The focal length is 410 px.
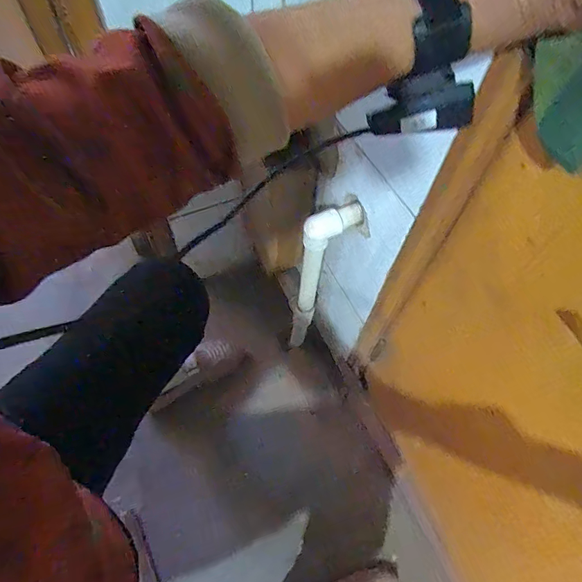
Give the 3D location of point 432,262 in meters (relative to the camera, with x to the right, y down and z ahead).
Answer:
(0.178, -0.035, 0.515)

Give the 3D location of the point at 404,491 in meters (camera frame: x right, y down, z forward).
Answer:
(0.238, 0.421, 0.862)

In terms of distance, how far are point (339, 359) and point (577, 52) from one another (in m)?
0.776

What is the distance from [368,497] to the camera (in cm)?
88.0

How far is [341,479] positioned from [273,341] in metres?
0.343

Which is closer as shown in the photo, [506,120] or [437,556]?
[506,120]

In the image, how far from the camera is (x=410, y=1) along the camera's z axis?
223mm

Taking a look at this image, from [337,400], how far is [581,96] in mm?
792

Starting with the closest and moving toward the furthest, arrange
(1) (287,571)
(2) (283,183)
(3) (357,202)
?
1. (3) (357,202)
2. (2) (283,183)
3. (1) (287,571)

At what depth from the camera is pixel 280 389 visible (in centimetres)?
98.8

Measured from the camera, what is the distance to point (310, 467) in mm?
921

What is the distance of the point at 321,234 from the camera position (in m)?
0.637

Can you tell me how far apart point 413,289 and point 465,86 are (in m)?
0.327

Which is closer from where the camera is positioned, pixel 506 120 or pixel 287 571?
pixel 506 120

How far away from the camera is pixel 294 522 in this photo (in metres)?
0.863

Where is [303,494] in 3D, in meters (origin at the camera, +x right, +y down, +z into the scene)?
(0.028, 0.443, 0.895)

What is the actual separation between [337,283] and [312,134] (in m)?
0.336

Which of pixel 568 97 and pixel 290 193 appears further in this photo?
pixel 290 193

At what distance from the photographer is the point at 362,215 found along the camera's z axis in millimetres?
636

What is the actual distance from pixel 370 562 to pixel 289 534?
0.166 metres

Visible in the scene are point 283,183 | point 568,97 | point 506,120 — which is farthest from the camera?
point 283,183

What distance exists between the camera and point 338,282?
0.865m

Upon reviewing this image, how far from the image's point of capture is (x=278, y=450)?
937 mm
